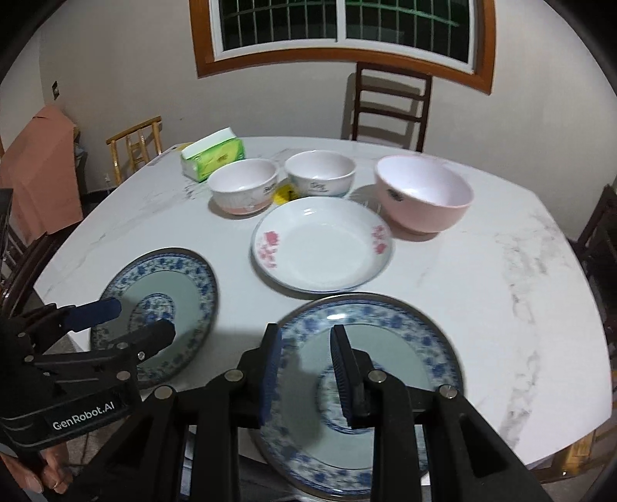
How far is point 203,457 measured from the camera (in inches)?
1.56

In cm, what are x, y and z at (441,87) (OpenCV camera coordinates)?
(65.6, -85.8, 74.9)

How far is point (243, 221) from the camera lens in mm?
361

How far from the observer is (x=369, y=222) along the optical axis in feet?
1.029

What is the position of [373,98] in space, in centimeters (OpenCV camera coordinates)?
(33.5, -81.5, 90.1)

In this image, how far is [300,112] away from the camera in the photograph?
3.370 feet

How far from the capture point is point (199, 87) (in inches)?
37.60

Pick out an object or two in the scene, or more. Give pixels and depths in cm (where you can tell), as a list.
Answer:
- ribbed white bowl [243,189]
- small printed bowl [320,174]
- pink bowl [424,193]: 35.3 cm
- green tissue pack [212,158]: 45.2 cm

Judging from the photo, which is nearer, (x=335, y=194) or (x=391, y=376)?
(x=391, y=376)

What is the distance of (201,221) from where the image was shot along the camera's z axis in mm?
368

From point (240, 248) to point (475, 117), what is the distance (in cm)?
129.3

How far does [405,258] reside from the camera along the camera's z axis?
0.297m

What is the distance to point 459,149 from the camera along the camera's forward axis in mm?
947

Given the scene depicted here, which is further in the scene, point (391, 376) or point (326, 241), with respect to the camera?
point (326, 241)

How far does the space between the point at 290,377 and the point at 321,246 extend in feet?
0.566

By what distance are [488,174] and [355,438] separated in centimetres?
74.2

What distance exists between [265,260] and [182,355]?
0.475ft

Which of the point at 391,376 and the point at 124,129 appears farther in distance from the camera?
the point at 124,129
